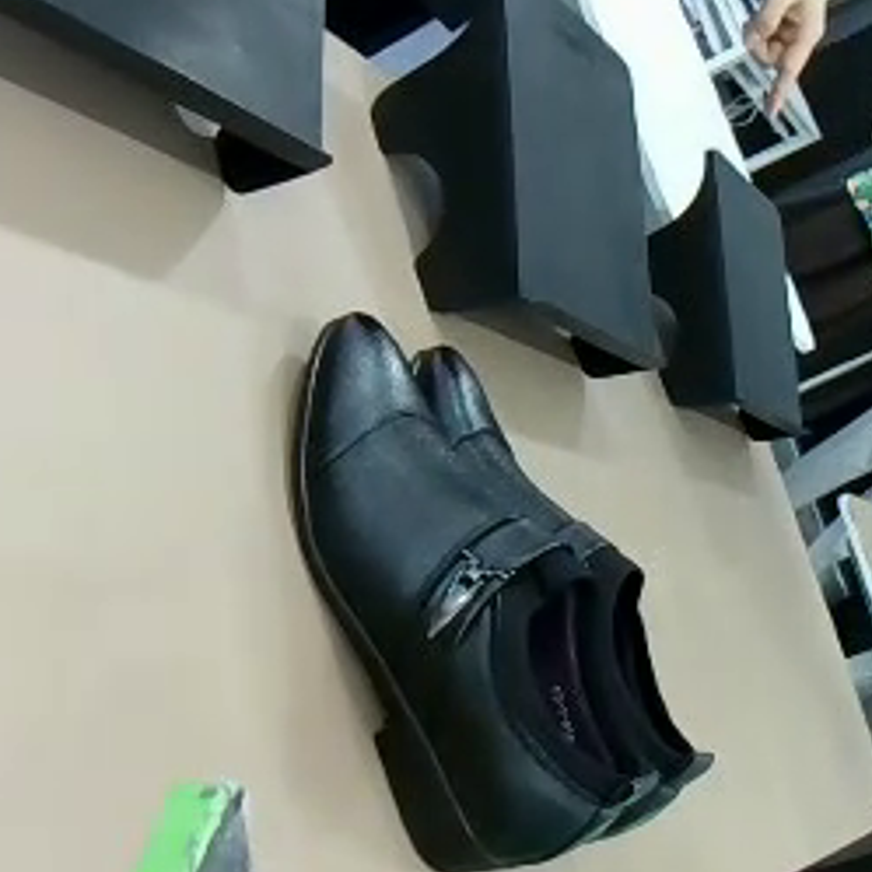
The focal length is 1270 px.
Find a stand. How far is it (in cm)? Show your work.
Location: (726, 288)
Opposite edges: (708, 156), (736, 420)
Apparent size = sqrt((736 - 708)^2 + (420 - 156)^2) = 265 px
Real size ≈ 25.6 cm
Distance = focal length * real size / apparent size = 1270 * 25.6 / 265 = 122.7 cm
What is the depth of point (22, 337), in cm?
43.7
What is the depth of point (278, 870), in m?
0.449
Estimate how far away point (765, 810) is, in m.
0.924
